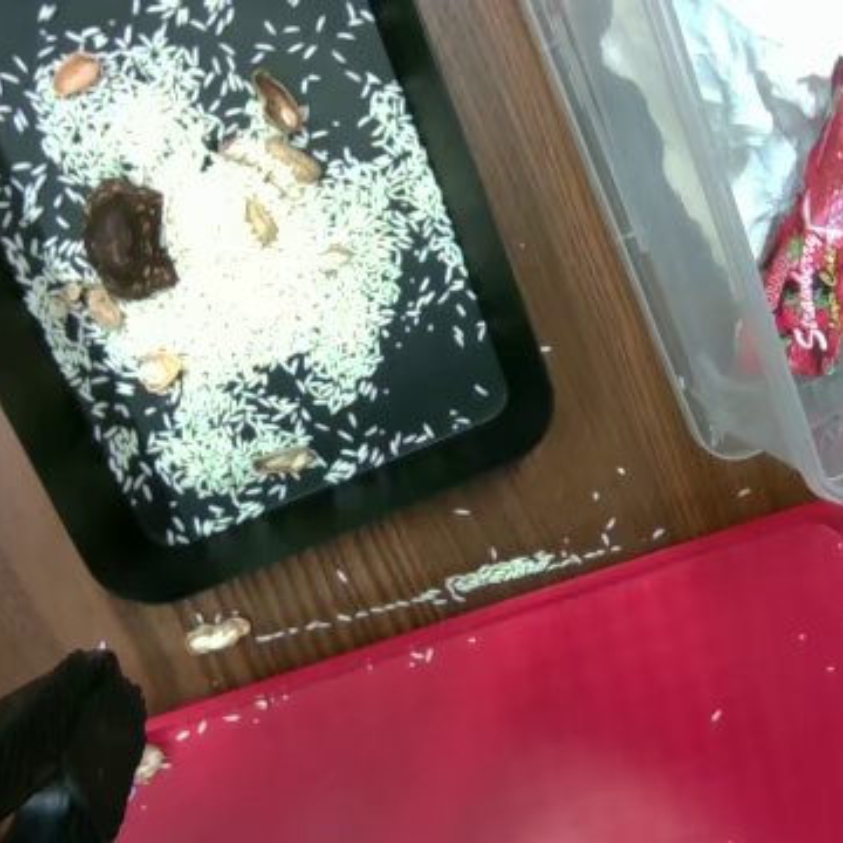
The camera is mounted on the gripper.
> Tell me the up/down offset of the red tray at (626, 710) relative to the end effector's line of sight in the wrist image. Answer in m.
down: 0.222 meters
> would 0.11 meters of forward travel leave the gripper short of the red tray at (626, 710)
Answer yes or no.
yes
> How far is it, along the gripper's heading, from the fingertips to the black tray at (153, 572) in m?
approx. 0.180 meters
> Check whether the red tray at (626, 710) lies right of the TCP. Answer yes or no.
yes
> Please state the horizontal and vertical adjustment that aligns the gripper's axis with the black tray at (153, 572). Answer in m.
left: 0.143 meters / down: 0.119 meters
